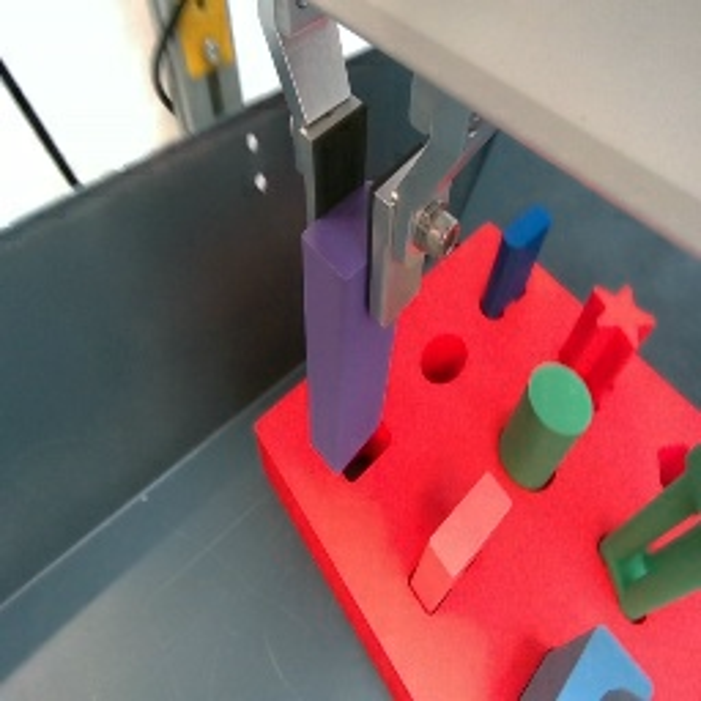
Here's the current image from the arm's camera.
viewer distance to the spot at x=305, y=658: 25.0 cm.
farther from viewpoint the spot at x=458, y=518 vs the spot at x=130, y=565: The spot at x=130, y=565.
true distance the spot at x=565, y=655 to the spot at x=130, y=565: 24.8 cm.
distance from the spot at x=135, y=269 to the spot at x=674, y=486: 28.1 cm.
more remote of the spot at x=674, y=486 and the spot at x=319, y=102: The spot at x=674, y=486.
